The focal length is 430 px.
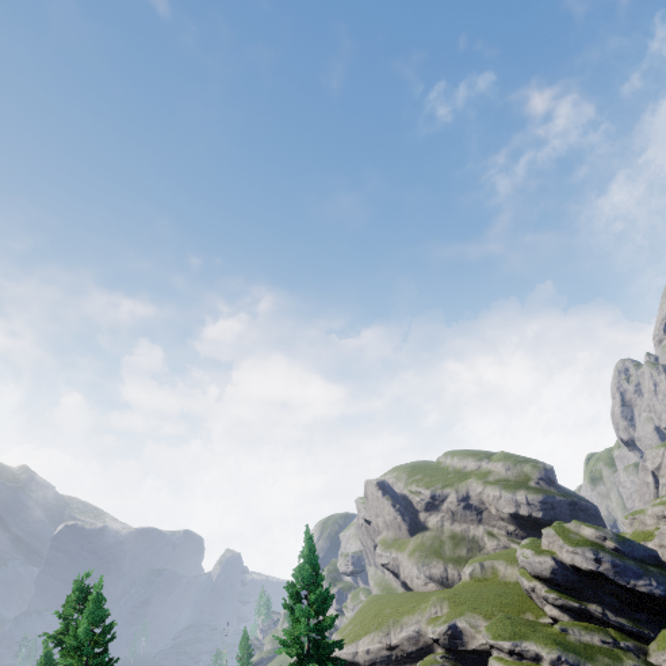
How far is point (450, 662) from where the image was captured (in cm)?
4453

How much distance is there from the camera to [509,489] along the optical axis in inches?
2721

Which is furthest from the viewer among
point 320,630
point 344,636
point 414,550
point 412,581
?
point 414,550

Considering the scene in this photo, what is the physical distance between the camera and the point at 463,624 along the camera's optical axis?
152 feet

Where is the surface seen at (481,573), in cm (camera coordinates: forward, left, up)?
(5685, -2095, -3460)

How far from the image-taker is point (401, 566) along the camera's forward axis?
70693 mm

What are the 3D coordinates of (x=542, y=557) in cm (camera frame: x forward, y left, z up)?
(4457, -2319, -2537)

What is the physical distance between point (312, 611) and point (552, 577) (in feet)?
98.7

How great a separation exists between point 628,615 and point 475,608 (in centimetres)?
1589

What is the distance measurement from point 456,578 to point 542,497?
61.2 feet

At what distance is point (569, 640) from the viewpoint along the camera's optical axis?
38019 mm

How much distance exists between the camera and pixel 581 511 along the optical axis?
66.0 meters

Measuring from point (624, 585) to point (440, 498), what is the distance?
126ft

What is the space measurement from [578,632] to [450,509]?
3543cm

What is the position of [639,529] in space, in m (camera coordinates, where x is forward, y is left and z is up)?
(52.32, -39.97, -26.32)

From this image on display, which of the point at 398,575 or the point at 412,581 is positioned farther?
the point at 398,575

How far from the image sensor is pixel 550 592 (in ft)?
142

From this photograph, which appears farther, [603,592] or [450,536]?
[450,536]

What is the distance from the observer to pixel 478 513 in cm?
7137

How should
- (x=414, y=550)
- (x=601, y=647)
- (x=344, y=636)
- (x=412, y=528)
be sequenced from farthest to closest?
(x=412, y=528) → (x=414, y=550) → (x=344, y=636) → (x=601, y=647)

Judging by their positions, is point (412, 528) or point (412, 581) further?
point (412, 528)

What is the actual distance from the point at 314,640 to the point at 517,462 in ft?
199

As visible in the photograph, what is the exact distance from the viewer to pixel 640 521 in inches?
2075
